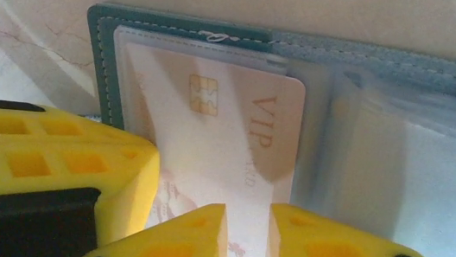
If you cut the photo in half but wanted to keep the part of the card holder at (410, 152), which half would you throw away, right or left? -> left
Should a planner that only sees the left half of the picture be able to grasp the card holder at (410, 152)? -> no
